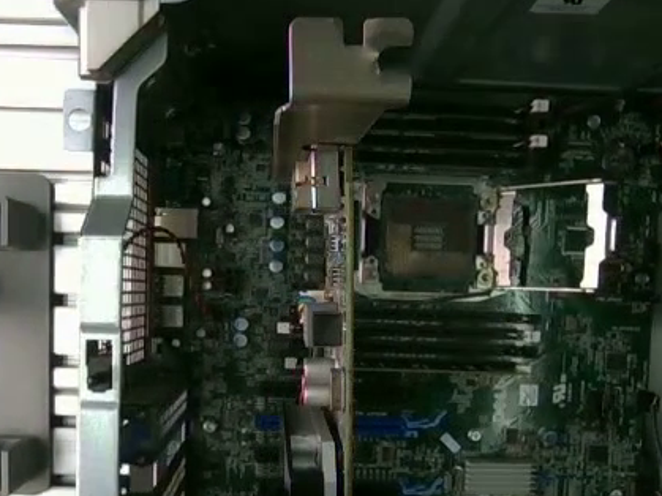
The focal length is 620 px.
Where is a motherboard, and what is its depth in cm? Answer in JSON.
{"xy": [498, 394], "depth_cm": 38.6}
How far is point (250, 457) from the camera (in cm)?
39.0
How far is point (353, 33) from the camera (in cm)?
29.7
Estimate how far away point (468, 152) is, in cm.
37.7
